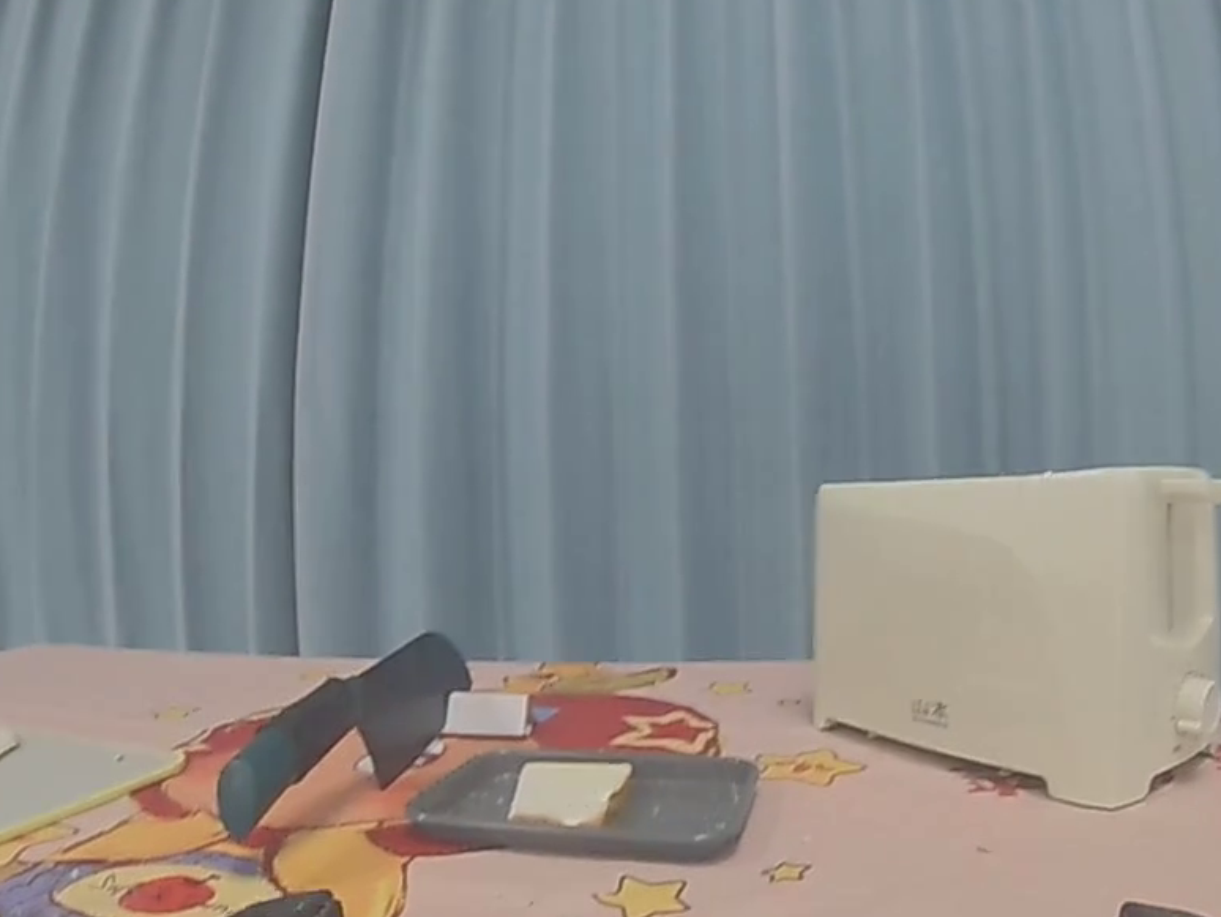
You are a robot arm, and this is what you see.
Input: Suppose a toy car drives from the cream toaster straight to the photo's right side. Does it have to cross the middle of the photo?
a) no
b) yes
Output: a
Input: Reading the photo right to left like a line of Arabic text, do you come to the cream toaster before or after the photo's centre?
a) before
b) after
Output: a
